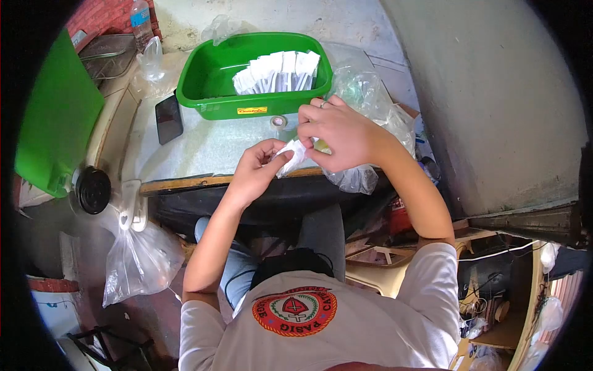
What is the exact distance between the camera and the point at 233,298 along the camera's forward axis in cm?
50.6

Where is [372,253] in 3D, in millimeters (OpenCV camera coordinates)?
(452, 423, 1161)

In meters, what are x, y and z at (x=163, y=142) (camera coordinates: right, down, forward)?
(-0.389, -0.130, 0.402)

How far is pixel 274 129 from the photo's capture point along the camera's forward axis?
465mm

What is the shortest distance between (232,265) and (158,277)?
0.270 metres

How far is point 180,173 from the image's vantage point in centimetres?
39.7

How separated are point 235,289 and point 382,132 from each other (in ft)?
1.900

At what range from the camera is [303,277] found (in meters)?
0.409

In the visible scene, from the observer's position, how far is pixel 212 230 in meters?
0.274

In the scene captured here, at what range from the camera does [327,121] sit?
0.780 ft

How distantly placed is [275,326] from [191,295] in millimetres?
187

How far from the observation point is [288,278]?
406 millimetres

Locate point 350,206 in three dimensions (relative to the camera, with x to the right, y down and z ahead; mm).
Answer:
(214, 74, 866)

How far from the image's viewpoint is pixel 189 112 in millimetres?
444

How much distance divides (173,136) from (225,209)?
333 mm

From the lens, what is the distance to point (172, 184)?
15.39 inches
